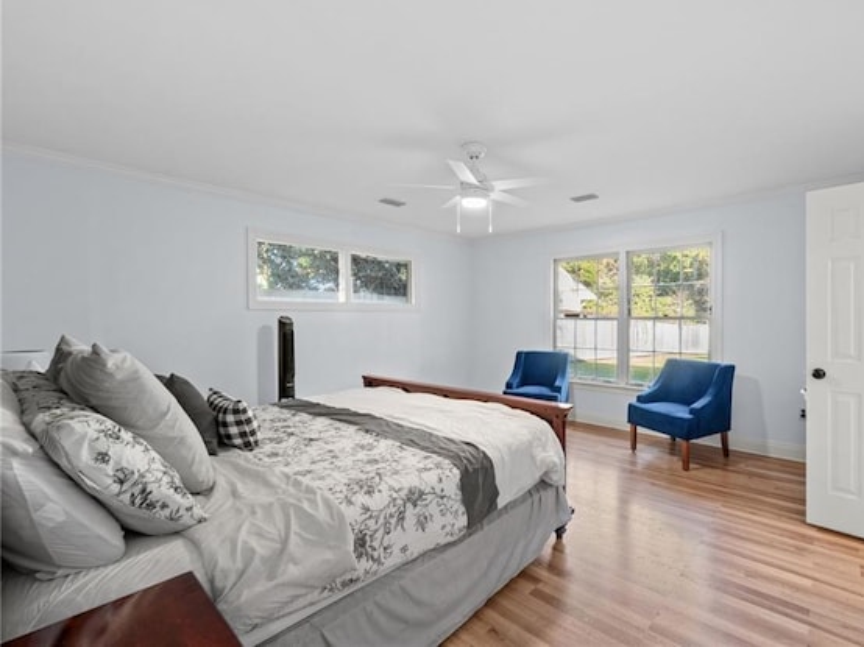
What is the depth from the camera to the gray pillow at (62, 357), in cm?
181.5
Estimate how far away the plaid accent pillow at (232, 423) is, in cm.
207.6
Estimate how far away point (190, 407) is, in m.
2.04
